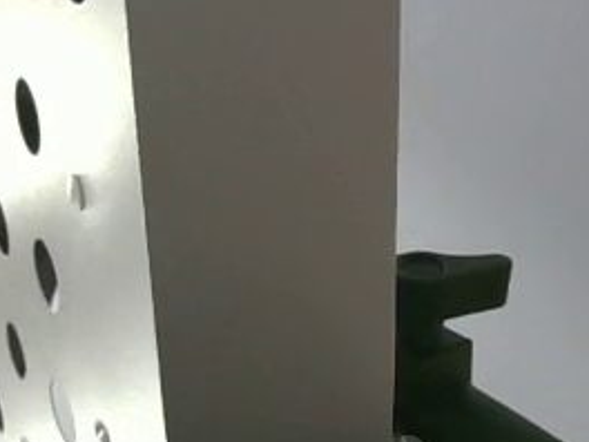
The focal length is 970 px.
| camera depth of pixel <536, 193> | 695 millimeters |
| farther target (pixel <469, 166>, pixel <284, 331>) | pixel <469, 166> |
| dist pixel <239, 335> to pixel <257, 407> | 9 millimeters |
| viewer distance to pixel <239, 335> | 101 millimeters |
